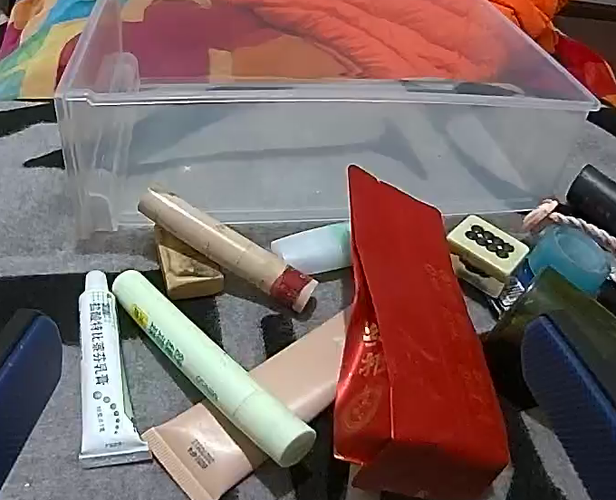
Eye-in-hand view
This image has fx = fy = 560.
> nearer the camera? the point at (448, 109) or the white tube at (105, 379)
white tube at (105, 379)
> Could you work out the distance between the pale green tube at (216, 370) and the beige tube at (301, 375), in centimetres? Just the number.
3.3
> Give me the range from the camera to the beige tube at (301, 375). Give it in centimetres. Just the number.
19.9
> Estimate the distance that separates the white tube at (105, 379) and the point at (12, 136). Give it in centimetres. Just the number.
18.8
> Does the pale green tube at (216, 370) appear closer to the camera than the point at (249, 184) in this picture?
yes
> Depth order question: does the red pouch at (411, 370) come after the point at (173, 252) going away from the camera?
no
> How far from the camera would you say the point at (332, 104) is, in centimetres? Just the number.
22.5
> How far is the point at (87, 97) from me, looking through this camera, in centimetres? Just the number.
20.0
